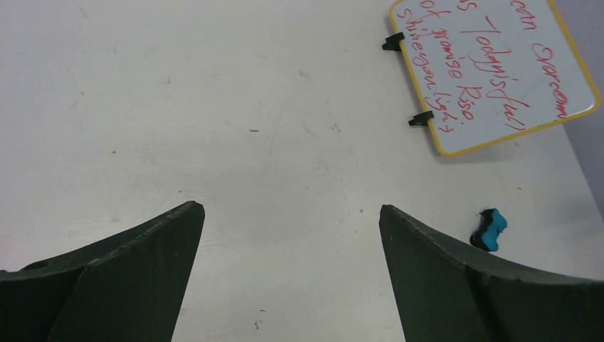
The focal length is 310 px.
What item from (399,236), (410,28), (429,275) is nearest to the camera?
(429,275)

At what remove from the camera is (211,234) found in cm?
35.6

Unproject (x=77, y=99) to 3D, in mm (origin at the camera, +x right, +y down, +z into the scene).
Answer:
(-255, -86, 348)

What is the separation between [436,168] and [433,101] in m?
0.111

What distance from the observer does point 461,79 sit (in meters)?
0.490

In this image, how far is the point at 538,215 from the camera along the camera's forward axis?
0.564 metres

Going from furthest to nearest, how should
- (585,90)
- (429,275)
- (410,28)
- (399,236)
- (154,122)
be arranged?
(410,28), (585,90), (154,122), (399,236), (429,275)

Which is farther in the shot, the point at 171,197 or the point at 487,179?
the point at 487,179

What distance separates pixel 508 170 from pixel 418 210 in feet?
0.784

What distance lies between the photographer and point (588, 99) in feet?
1.356

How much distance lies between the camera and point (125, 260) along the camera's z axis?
82 mm

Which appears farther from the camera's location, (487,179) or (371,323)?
(487,179)

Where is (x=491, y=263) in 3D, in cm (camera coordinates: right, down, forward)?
(4.7, 2.2, 7.5)

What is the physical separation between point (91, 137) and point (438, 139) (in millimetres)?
484

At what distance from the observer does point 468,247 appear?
92mm

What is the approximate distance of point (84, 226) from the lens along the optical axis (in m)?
0.314

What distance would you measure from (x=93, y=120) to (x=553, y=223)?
2.501ft

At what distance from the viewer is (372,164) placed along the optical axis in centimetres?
46.6

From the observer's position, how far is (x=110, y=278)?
7.6 cm

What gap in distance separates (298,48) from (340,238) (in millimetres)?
297

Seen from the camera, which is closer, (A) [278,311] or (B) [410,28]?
(A) [278,311]

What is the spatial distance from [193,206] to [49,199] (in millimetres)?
276

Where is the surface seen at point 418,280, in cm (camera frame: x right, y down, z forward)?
(3.8, 3.4, 9.9)
